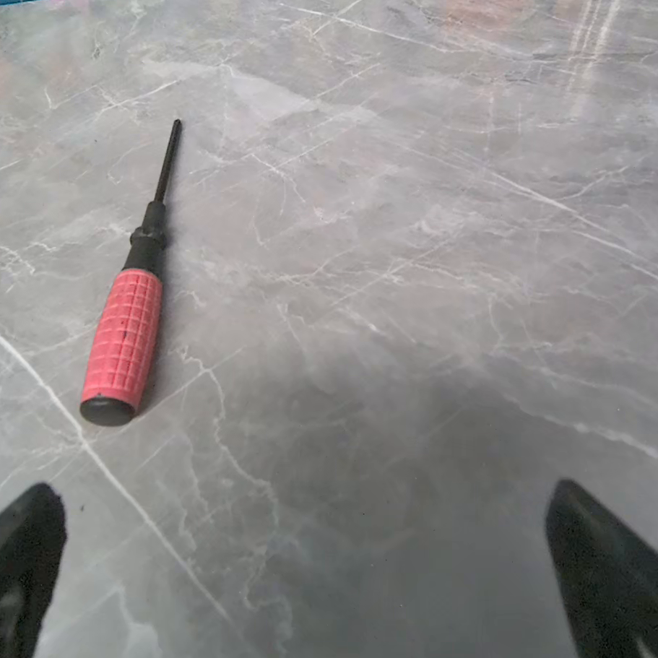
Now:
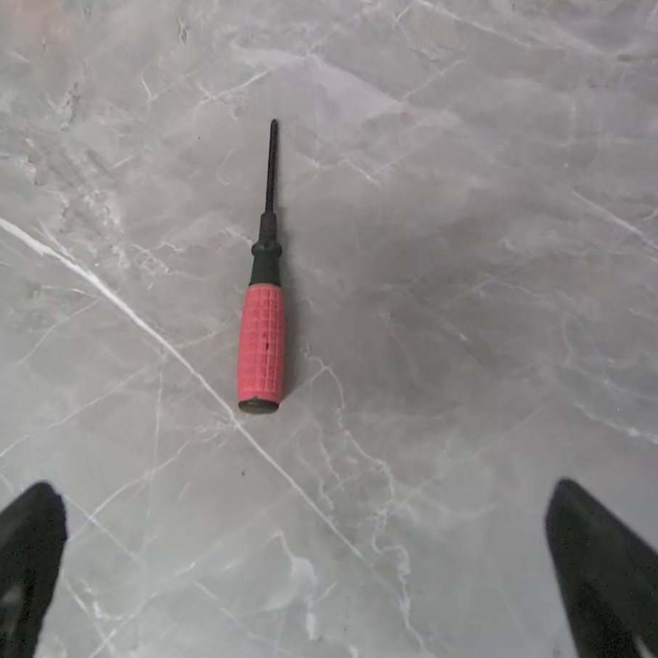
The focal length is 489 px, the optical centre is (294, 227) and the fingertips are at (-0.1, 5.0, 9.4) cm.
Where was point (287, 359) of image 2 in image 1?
[156, 360]
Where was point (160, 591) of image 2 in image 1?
out of view
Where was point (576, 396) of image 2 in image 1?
[509, 388]
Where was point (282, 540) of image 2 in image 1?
[120, 599]
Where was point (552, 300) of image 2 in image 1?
[476, 282]
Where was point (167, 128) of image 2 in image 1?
[63, 133]
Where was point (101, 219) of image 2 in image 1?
out of view
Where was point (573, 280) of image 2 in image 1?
[499, 260]
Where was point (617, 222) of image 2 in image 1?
[543, 201]
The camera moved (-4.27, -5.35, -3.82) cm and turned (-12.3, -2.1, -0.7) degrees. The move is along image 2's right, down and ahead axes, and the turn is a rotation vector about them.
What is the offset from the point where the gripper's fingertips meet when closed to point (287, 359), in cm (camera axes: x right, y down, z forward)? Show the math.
Same point in image 1: (156, 360)
Lens distortion: small
Corrected for the turn = (156, 360) rotated by (12.3, 2.1, 0.7) degrees = (179, 250)
Parallax in y = 250 - 359 = -109 px
Pixels from centre = 250 - 227 = 23 px
Depth = (focal length * move down - pixels from centre * move ahead) / parallax = (489 * (-5.35) - 23 * (-3.82)) / (-109) = (-2616.15 - (-87.86)) / (-109) = -2528.29 / (-109) = 23.2 cm
Right of the camera: about -0.4 cm
Down from the camera: about 5.9 cm
From the fingertips = (right, down, depth) - fingertips = (-0.4, 5.9, 23.2) - (-0.1, 5.0, 9.4) = (-0.3, 0.9, 13.8) cm
If I closed now, would that point be between the fingertips? no
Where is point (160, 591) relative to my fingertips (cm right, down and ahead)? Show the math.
Same point in image 1: out of view, so can't triangulate
Estimated depth: about 20.4 cm
Right of the camera: about -5.7 cm
Down from the camera: about 14.3 cm
From the fingertips = (right, down, depth) - fingertips = (-5.7, 14.3, 20.4) - (-0.1, 5.0, 9.4) = (-5.6, 9.3, 11.0) cm
If I closed now, would that point be between the fingertips? no
